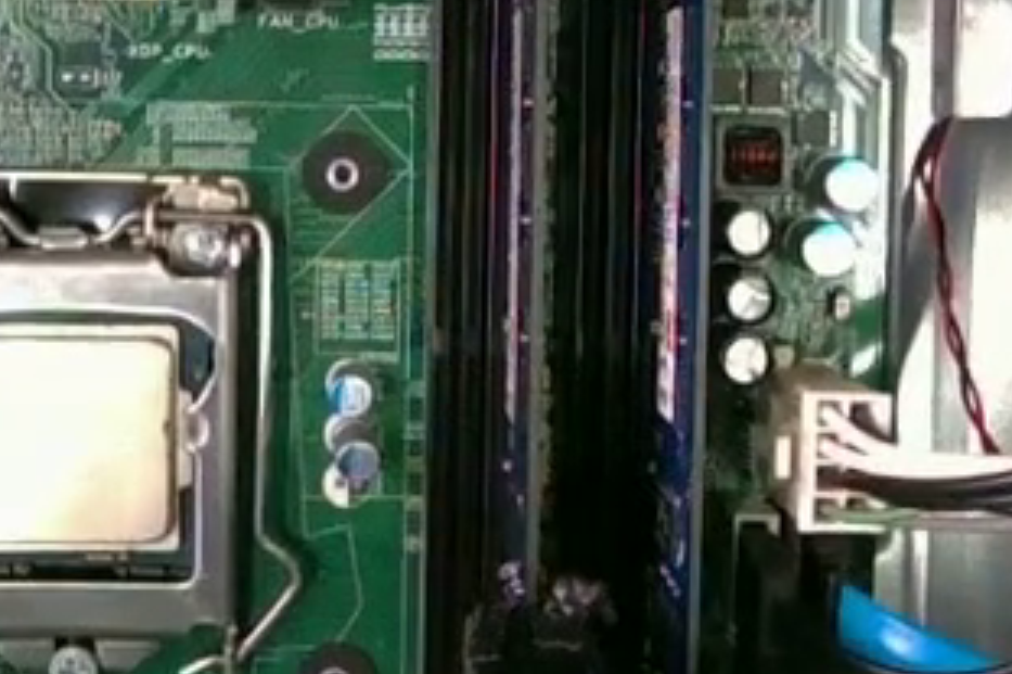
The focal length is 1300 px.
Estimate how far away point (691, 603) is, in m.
0.17
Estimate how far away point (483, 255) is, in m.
0.18
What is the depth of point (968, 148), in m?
0.20
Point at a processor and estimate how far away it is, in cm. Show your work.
Pixel: (69, 441)
Edges: (66, 327), (66, 551)
Span in the image = 551 - 327 = 224 px
Physical span ≈ 3.2 cm
Depth = focal length · physical span / span in the image = 1300 · 3.2 / 224 = 18.6 cm
